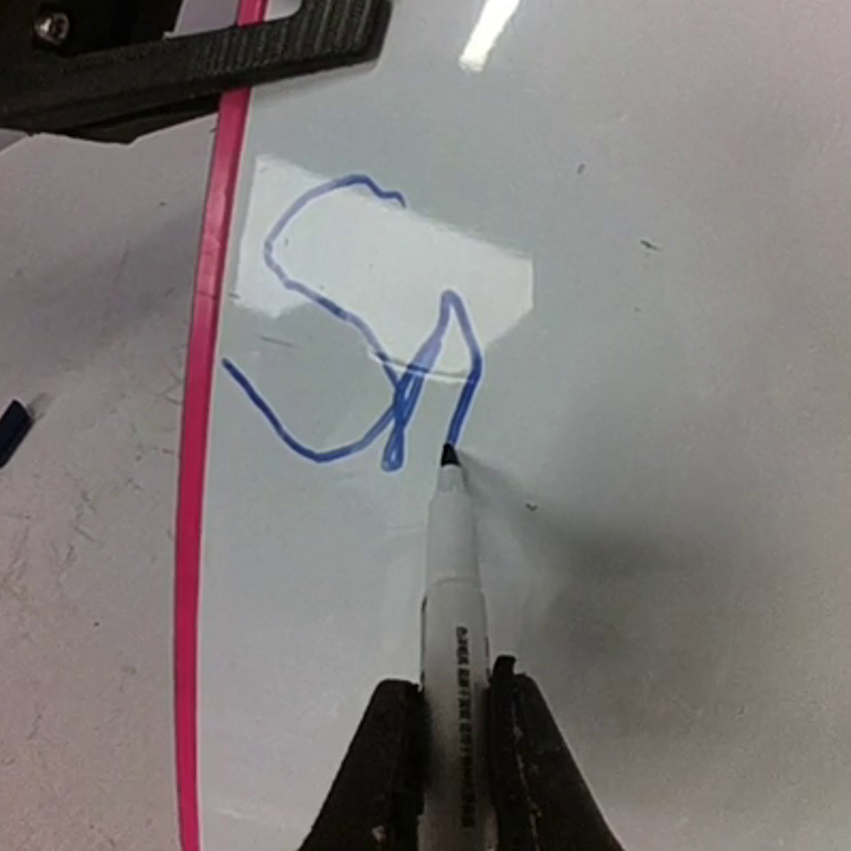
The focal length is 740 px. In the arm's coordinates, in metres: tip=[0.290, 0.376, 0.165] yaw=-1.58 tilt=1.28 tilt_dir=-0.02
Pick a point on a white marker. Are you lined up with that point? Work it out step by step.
White marker: pixel (451, 574)
Going straight down, the gripper lands at: (467, 708)
Offset right in the picture ~ -0.002 m
Offset up in the picture ~ 0.024 m
Picture right, in the arm's axes = (cos(yaw), sin(yaw)) = (cos(-1.58), sin(-1.58)) = (-0.009, -1.000)
Picture up, in the arm's axes = (-sin(yaw), cos(yaw)) = (1.000, -0.009)
Move = offset right * picture right + offset up * picture up = -0.002 * (-0.009, -1.000) + 0.024 * (1.000, -0.009) = (0.024, 0.002) m
Target = tip + move = (0.290, 0.376) + (0.024, 0.002) = (0.314, 0.378) m
Distance to move = sqrt(0.024**2 + 0.002**2) = 0.024 m
Lined up (within 0.02 m)? 0.024 >= 0.02, so no
